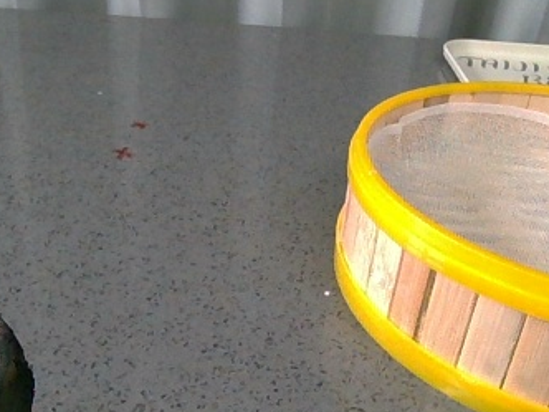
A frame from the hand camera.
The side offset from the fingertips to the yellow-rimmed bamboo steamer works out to 13 centimeters right.
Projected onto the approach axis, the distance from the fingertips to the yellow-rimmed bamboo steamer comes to 21 centimeters.
